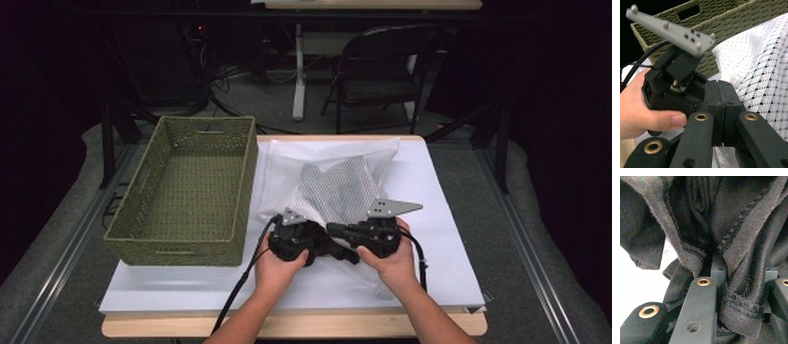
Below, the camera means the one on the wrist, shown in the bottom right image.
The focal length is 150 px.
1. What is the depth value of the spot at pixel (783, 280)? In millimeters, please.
70 mm
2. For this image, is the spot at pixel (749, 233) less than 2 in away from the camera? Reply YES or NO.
NO
